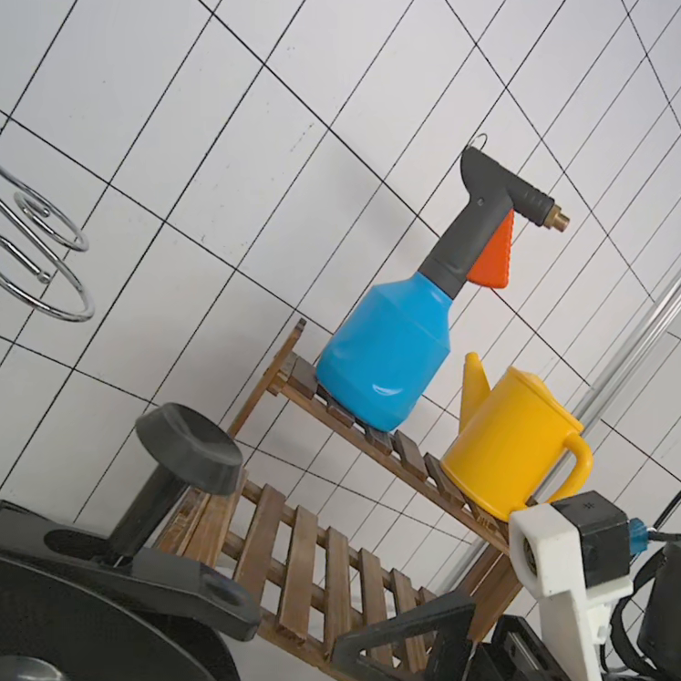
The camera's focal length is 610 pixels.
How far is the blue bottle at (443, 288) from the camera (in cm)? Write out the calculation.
Real size ≈ 23.6 cm
Endpoints: (355, 414), (521, 179)
Size in the image = √((521 - 355)² + (414 - 179)²) = 288 px
Depth = focal length · real size / size in the image = 610 · 23.6 / 288 = 50.0 cm
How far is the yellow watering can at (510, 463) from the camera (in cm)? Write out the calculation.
Real size ≈ 12.7 cm
Endpoints: (493, 515), (540, 379)
Size in the image = √((540 - 493)² + (515 - 379)²) = 144 px
Depth = focal length · real size / size in the image = 610 · 12.7 / 144 = 53.8 cm
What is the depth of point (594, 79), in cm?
70.6
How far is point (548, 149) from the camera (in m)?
0.720
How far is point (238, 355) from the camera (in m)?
0.648
